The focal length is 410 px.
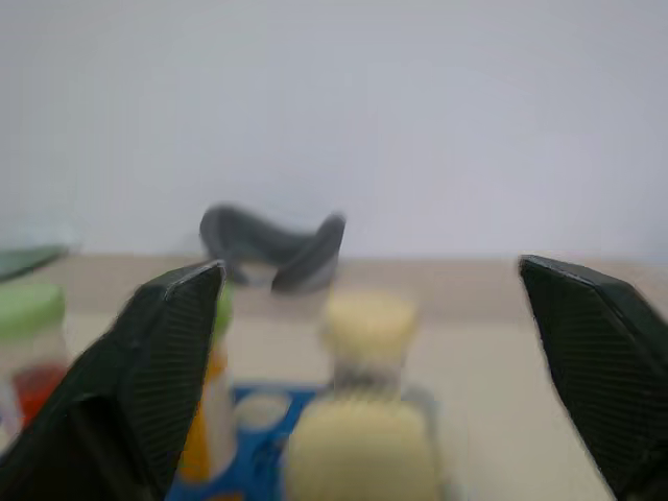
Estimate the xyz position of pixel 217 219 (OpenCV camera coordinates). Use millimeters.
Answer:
(-147, -38, 543)

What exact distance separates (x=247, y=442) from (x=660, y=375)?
0.176m

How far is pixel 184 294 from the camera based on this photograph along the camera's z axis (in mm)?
76

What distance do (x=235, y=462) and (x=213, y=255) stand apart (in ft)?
1.211

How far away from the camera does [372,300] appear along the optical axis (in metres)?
0.155

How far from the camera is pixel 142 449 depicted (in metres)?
0.061

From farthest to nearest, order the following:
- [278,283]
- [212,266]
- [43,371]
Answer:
1. [278,283]
2. [43,371]
3. [212,266]

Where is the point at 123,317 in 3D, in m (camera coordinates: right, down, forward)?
(-0.033, 0.011, 0.066)

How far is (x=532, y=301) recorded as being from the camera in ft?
0.308

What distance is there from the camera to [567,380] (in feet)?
0.262

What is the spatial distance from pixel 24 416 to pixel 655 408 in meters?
0.209

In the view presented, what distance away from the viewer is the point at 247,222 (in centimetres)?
55.4

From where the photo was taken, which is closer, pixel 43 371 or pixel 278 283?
pixel 43 371

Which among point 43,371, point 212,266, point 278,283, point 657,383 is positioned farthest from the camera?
point 278,283

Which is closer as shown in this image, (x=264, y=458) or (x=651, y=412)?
(x=651, y=412)

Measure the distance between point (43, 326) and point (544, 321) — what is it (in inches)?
7.02

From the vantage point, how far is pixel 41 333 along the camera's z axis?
0.163 meters

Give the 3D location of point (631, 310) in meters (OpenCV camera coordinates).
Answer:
(0.049, 0.010, 0.066)

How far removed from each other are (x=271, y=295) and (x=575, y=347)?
0.406 metres

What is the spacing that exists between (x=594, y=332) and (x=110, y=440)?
79 millimetres

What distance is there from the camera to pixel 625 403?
64 millimetres

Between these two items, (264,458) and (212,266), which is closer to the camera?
(212,266)

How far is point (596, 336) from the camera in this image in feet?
0.229
